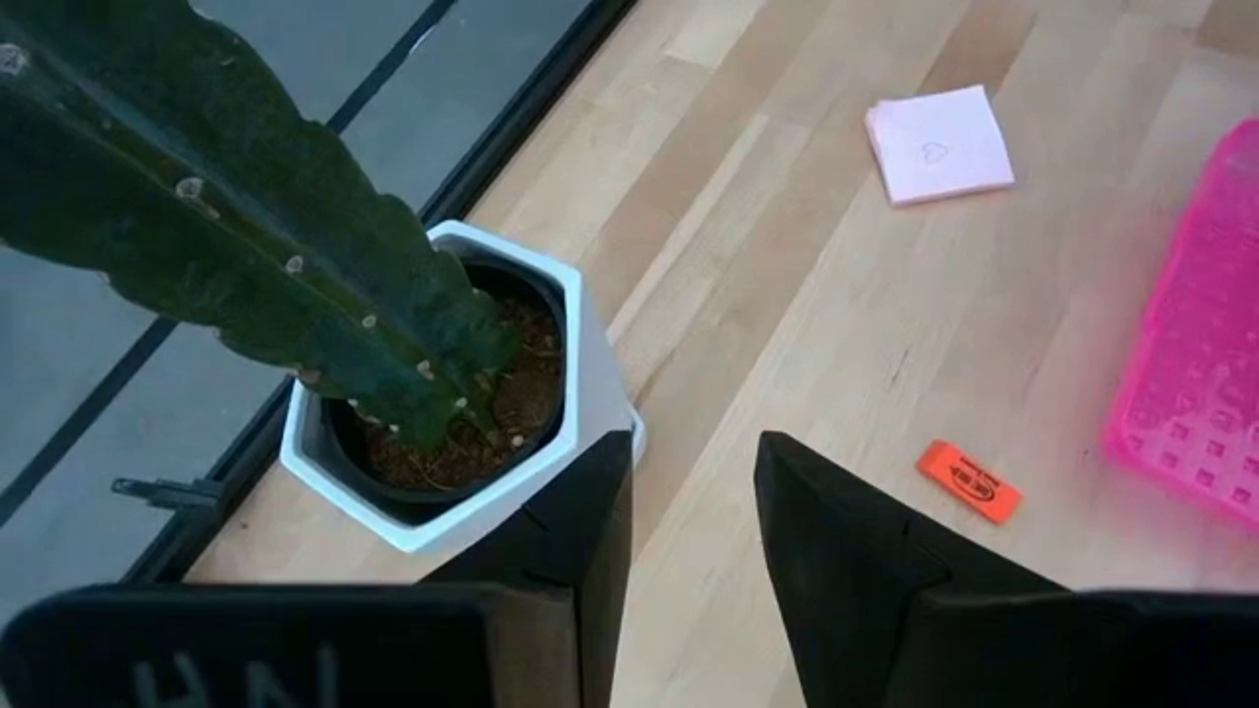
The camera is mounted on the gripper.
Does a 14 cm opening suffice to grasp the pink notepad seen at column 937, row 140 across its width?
yes
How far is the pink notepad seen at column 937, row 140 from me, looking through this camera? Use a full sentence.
Seen from the camera, the pink notepad seen at column 937, row 140 lies at a depth of 16.4 in.
